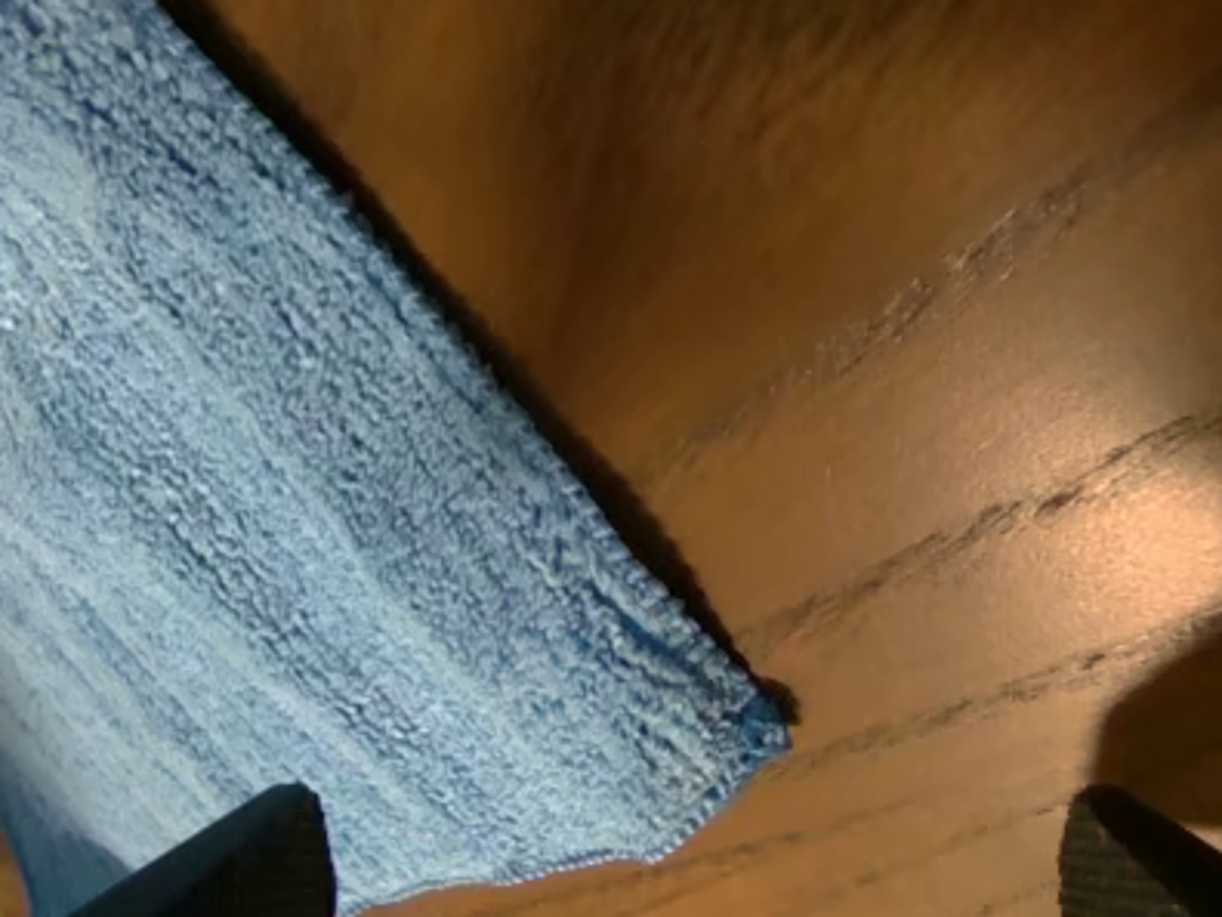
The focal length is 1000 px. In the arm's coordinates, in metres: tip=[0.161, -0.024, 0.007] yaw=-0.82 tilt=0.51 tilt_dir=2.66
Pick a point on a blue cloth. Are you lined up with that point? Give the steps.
Blue cloth: at (124, 452)
Spot straight below the gripper: (776, 709)
Offset right in the picture ≈ -0.114 m
Offset up in the picture ≈ 0.000 m
Picture right, in the arm's axes = (cos(yaw), sin(yaw)) = (cos(-0.82), sin(-0.82)) = (0.682, -0.731)
Picture up, in the arm's axes = (-sin(yaw), cos(yaw)) = (0.731, 0.682)
Move = offset right × picture right + offset up × picture up = -0.114 × (0.682, -0.731) + 0.000 × (0.731, 0.682) = (-0.078, 0.083) m
Target = tip + move = (0.161, -0.024) + (-0.078, 0.083) = (0.083, 0.059) m
Distance to move = √((-0.078)² + 0.083²) = 0.114 m
Lined up (within 0.02 m)? 0.114 ≥ 0.02, so no
